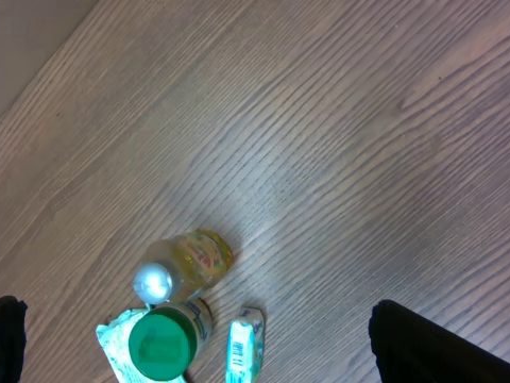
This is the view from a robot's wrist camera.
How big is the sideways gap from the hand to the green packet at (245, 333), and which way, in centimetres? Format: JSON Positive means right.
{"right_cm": 3.9}
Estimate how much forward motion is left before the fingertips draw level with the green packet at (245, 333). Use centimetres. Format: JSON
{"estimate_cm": 18.2}
